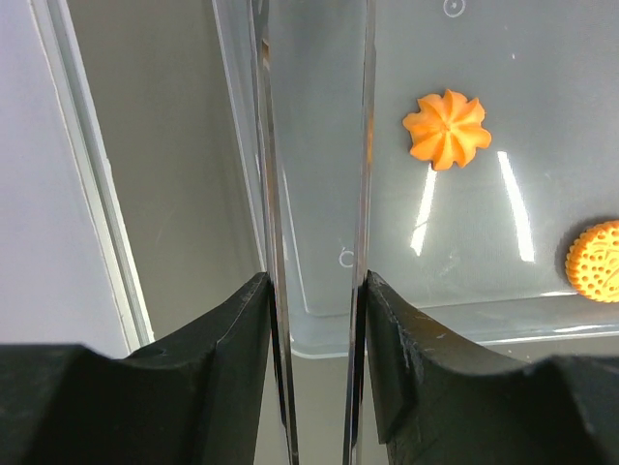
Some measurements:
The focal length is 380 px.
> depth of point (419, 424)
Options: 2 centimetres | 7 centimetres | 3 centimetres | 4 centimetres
7 centimetres
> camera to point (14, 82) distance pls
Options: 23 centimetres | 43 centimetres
23 centimetres
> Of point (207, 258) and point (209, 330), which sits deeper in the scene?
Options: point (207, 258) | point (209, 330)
point (207, 258)
